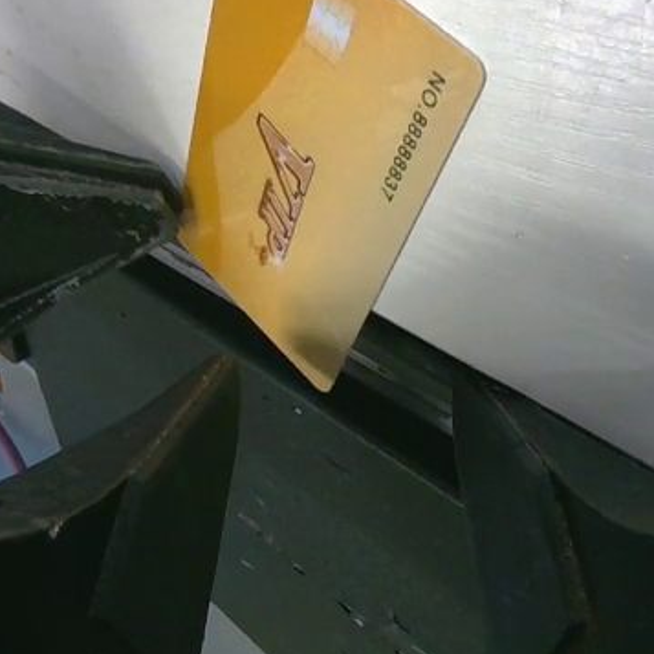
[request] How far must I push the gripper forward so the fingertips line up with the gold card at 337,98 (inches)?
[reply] approximately 0.7 inches
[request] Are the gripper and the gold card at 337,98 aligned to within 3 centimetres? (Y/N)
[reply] N
